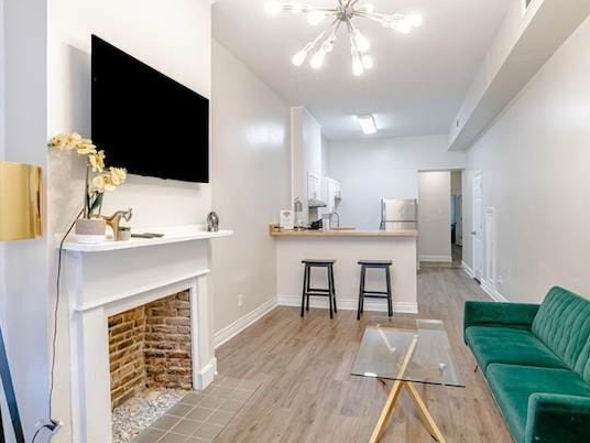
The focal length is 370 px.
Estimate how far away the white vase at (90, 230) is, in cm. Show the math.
Opposite edges: (74, 230), (105, 230)
Physical size ~ 14.9 cm
Size in pixels = 105 - 74 = 31 px
Depth = focal length * physical size / size in pixels = 370 * 14.9 / 31 = 177.8 cm
